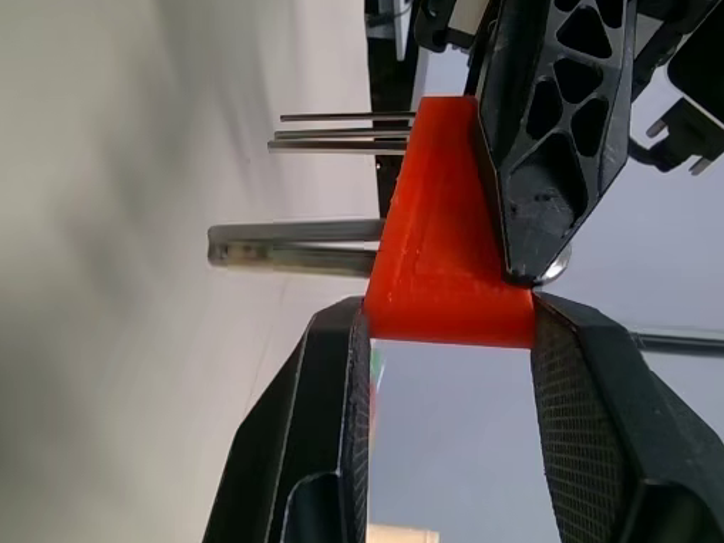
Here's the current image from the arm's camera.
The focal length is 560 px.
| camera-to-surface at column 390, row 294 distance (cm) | 9.2 |
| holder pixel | column 451, row 238 |
